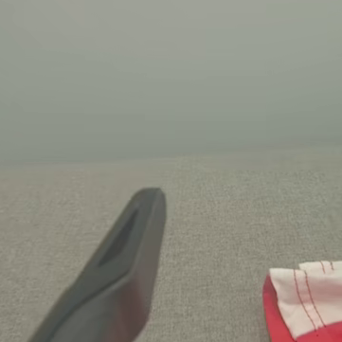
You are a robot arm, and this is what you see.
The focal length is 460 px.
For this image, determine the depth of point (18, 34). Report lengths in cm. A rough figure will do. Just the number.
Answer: 63
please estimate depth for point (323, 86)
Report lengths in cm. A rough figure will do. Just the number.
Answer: 65
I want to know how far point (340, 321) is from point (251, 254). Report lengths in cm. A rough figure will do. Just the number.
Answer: 7
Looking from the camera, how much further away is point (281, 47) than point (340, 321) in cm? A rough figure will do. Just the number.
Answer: 41
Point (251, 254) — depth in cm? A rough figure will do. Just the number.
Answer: 27
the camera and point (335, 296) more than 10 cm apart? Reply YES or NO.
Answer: YES
